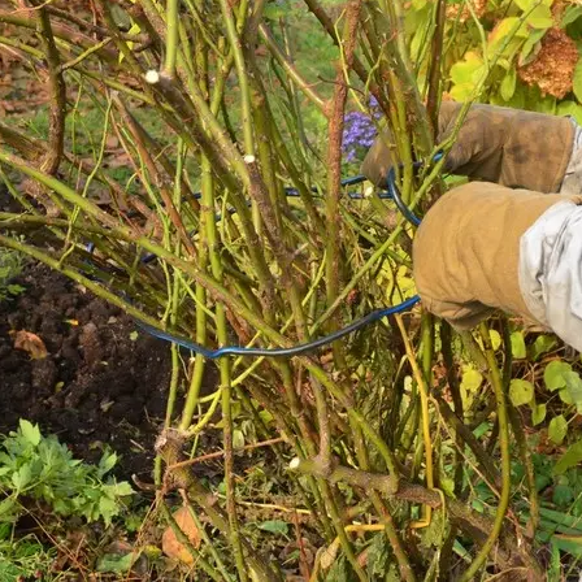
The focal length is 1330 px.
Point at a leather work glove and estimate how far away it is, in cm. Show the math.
Pixel: (496, 148)
Edges: (369, 151), (572, 146)
Apparent span = √((572 - 369)² + (151 - 146)²) = 203 px
Actual span ≈ 24.0 cm
Depth = focal length · actual span / apparent span = 1330 · 24.0 / 203 = 157.2 cm
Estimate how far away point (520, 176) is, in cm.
159.5
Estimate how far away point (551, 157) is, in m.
1.582
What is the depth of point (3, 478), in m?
1.901
